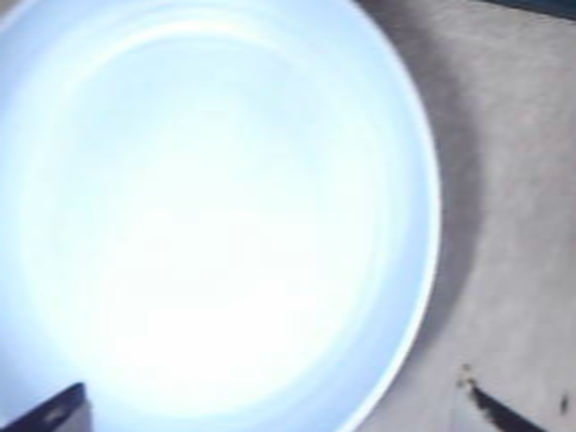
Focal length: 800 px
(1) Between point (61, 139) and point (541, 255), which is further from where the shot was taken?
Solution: Point (61, 139)
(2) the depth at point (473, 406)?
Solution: 12.0 cm
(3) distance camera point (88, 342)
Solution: 31.3 cm
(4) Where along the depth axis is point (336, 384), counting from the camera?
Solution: 28.3 cm
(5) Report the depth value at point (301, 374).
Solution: 28.9 cm
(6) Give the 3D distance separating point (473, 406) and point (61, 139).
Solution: 24.3 cm
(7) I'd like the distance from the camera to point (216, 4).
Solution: 30.7 cm
